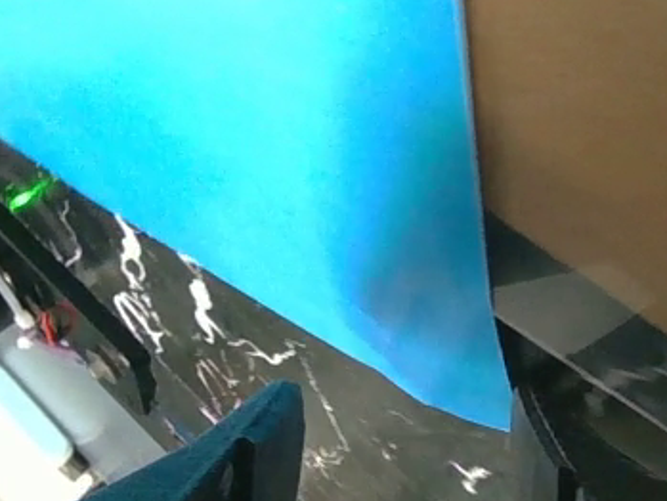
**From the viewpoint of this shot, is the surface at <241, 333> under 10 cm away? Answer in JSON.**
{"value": false}

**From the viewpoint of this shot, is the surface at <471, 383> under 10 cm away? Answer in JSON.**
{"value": false}

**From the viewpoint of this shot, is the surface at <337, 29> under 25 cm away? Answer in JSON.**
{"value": true}

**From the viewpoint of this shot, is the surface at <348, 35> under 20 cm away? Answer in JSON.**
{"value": true}

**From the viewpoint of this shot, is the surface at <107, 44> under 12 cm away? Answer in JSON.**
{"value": false}

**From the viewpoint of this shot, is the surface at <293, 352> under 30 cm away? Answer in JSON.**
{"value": true}

